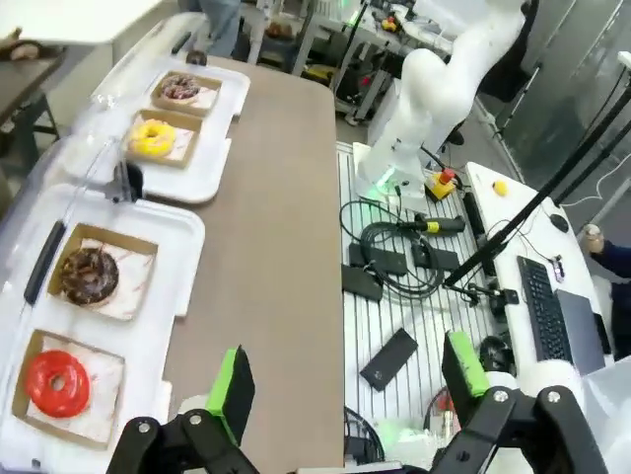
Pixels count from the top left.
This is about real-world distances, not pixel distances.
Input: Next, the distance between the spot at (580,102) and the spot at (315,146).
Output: 266.9 centimetres
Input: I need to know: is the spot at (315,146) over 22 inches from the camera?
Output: Yep
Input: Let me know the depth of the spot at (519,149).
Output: 289.9 centimetres
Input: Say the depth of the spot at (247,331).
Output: 51.2 centimetres
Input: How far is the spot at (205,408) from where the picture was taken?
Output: 9.7 centimetres
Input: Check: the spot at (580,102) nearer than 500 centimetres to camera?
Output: Yep
